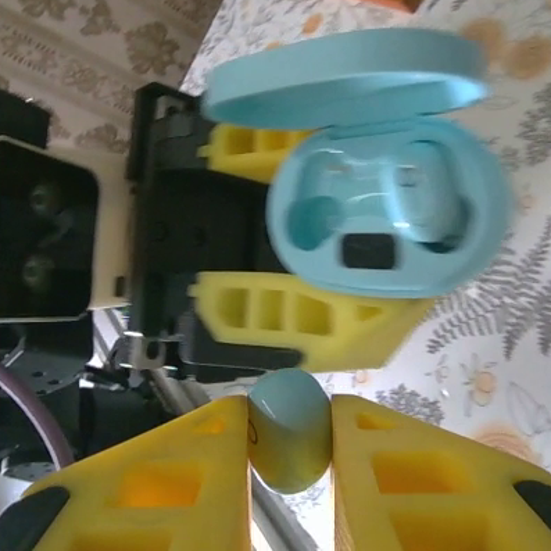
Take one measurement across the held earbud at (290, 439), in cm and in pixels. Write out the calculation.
Physical size ≈ 2.0 cm
Endpoints: (288, 369), (292, 493)
Size in the image = √((292 − 288)² + (493 − 369)²) = 124 px
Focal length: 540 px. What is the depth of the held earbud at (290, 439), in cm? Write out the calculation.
Depth = focal length × physical size ÷ size in the image = 540 × 2.0 ÷ 124 = 8.7 cm
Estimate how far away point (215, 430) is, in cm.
7.9
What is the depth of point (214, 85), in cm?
11.1
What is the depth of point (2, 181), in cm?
12.1
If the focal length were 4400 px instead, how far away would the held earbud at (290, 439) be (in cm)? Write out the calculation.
Depth = focal length × physical size ÷ size in the image = 4400 × 2.0 ÷ 124 = 71.0 cm
